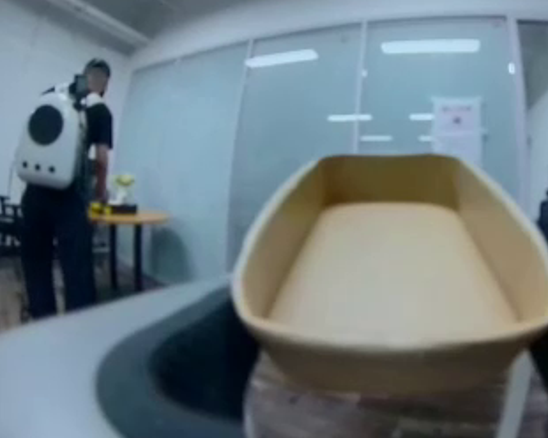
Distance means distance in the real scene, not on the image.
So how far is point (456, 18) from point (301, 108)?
~1.32 m

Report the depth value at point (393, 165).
~0.15 m

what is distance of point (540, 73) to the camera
~0.95 m

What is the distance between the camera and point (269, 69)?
~2.02 m

